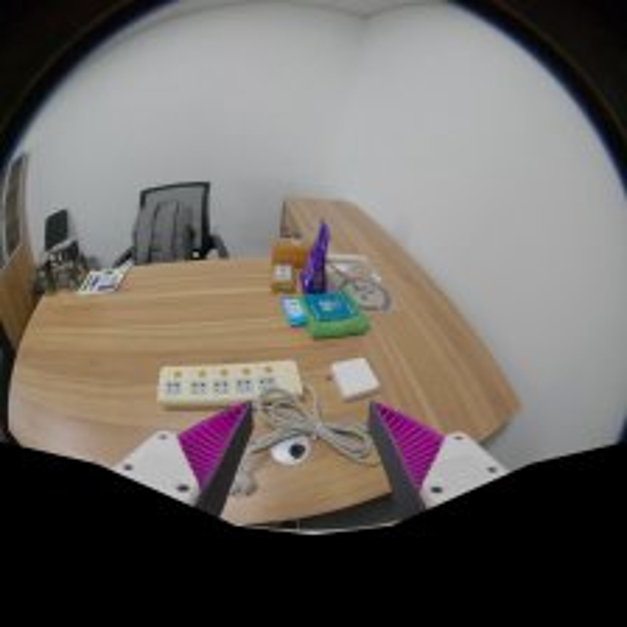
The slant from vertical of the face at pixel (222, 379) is 89 degrees.
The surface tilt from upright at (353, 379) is 89 degrees.
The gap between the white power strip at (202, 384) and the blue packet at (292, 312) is 13.6 cm.
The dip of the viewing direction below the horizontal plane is 41 degrees.
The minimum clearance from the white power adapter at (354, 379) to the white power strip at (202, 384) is 7.4 cm.
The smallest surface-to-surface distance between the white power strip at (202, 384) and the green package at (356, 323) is 11.2 cm.
